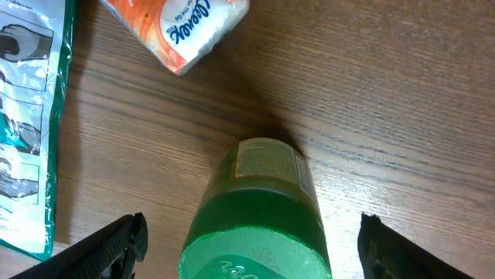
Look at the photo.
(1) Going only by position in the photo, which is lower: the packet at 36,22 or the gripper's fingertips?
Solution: the gripper's fingertips
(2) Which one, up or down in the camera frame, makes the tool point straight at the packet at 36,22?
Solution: up
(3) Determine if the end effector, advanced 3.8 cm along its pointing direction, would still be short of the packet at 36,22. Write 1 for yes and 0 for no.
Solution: 1
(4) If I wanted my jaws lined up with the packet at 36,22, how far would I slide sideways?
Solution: left by 11.7 cm
